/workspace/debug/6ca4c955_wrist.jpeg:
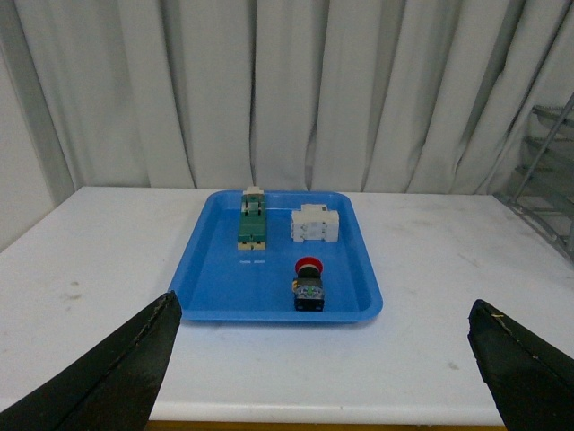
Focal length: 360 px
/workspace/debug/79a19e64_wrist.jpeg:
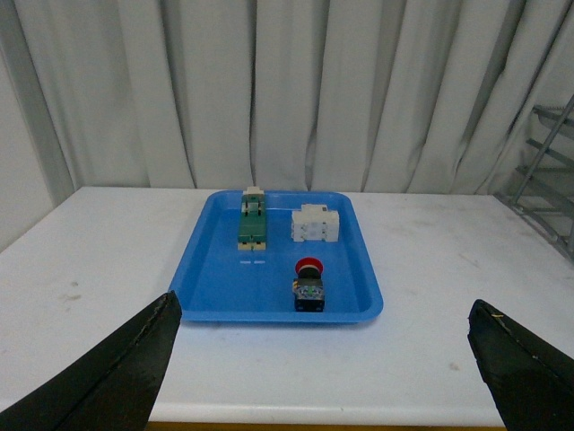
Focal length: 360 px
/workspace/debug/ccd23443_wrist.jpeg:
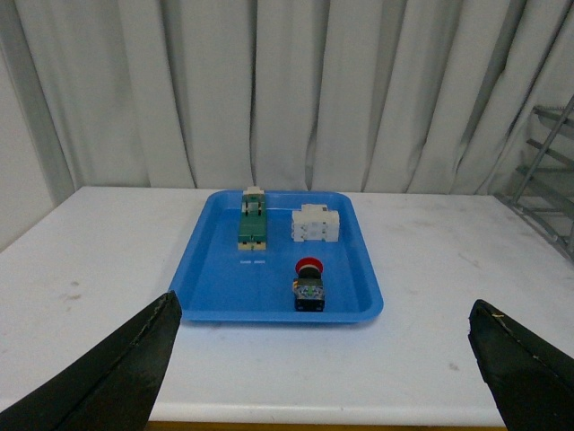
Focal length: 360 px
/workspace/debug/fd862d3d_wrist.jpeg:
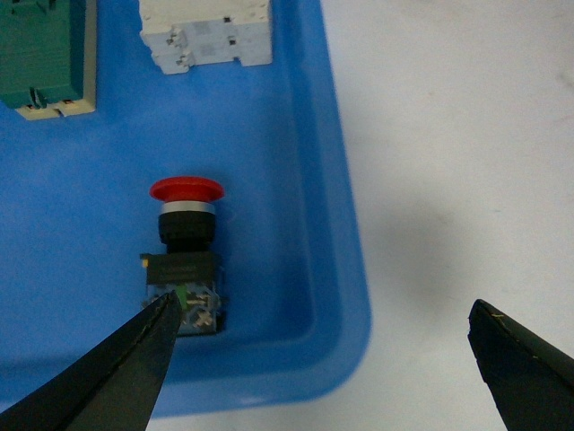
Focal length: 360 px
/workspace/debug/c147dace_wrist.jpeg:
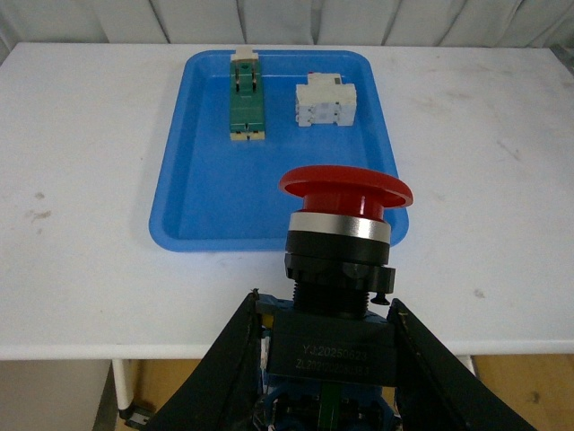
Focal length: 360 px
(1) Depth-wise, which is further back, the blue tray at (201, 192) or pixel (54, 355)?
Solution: The blue tray at (201, 192)
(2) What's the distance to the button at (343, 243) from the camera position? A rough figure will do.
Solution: Roughly 86 mm
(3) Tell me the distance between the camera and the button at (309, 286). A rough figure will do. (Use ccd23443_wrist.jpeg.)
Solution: Roughly 449 mm
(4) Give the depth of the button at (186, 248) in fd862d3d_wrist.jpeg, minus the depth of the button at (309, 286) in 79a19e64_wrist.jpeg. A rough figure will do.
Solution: -277 mm
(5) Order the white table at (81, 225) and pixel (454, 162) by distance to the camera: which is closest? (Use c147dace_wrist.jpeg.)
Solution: The white table at (81, 225)
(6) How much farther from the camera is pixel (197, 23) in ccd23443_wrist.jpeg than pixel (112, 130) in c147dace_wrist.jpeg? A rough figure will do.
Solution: 95 mm
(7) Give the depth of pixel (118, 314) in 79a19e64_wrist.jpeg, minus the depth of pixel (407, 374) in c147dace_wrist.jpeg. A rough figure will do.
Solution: 371 mm
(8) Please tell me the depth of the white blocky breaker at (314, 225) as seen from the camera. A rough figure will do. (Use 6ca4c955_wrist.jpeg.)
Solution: Roughly 577 mm
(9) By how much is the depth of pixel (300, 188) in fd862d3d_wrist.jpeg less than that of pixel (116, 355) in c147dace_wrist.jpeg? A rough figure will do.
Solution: 110 mm
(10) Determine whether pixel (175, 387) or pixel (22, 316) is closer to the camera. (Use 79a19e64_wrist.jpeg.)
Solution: Pixel (175, 387)
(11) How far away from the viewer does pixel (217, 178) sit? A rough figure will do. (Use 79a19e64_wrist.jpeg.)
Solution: Roughly 735 mm
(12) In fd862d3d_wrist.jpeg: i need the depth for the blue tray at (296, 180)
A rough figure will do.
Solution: Roughly 214 mm
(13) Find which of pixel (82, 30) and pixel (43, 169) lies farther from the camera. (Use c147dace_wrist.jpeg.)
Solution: Pixel (82, 30)
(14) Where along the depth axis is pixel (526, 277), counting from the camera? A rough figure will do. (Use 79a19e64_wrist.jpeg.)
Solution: Roughly 524 mm
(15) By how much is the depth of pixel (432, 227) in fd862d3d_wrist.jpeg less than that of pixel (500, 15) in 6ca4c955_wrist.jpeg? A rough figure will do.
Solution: 340 mm
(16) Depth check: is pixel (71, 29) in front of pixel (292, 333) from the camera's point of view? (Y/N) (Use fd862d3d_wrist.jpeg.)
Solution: N
